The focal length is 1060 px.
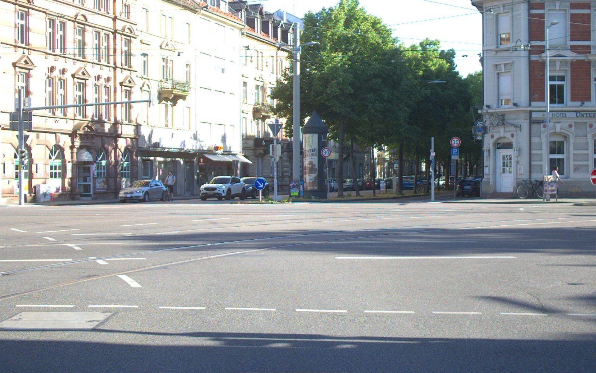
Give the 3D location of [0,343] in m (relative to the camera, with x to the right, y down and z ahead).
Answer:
(-2.41, 1.29, 8.65)

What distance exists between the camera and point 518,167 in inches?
2313

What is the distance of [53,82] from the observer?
63914 millimetres

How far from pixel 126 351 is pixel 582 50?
52489mm

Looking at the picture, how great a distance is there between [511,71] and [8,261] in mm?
46406

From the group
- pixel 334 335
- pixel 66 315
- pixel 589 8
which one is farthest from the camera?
pixel 589 8

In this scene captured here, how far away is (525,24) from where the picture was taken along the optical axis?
5786 cm

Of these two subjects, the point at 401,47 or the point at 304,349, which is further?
the point at 401,47

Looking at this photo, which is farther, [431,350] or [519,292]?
[519,292]

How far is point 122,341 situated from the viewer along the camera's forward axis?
878cm

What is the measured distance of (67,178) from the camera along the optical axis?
66.3 metres

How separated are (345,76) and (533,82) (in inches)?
544

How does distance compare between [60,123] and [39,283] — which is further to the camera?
[60,123]

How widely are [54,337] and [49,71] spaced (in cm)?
5662

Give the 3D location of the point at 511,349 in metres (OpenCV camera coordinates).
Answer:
(1.82, 1.39, 8.95)

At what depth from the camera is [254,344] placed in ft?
29.3

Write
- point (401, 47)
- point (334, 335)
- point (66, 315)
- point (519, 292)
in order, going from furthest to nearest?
point (401, 47) → point (519, 292) → point (66, 315) → point (334, 335)

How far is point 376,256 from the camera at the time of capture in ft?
56.5

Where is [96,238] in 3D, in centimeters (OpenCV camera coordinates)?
(-399, 111, 2131)

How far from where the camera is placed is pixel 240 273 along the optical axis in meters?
14.4

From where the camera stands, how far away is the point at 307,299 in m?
11.9

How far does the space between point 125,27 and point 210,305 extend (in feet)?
212

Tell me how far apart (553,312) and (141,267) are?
6.21 metres
